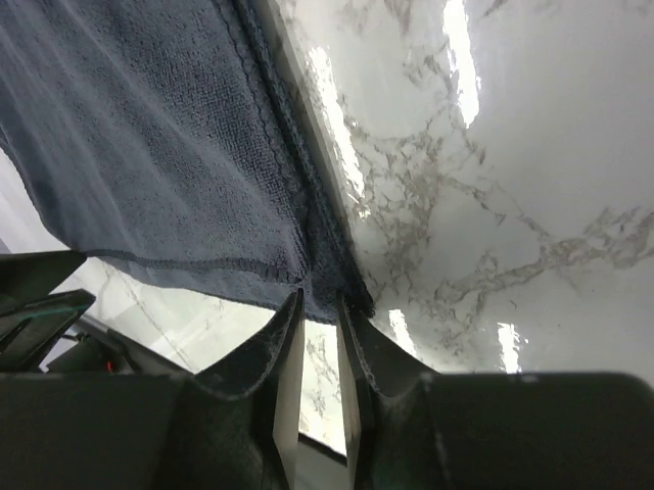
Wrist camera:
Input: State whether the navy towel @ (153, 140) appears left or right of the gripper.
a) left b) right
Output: a)
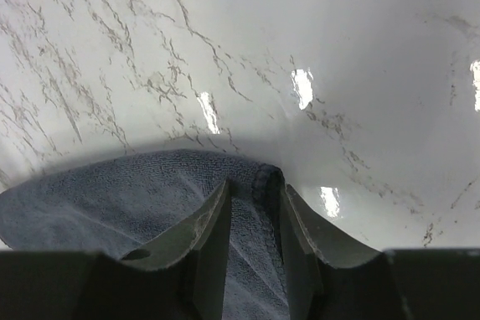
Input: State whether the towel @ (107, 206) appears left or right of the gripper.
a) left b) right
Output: a)
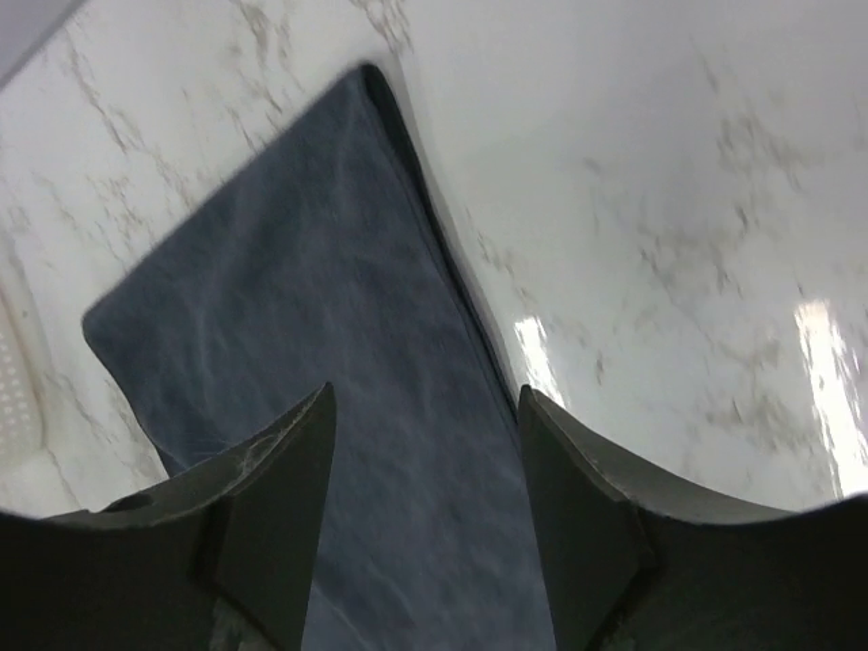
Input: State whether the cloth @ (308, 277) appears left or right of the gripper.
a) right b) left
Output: b)
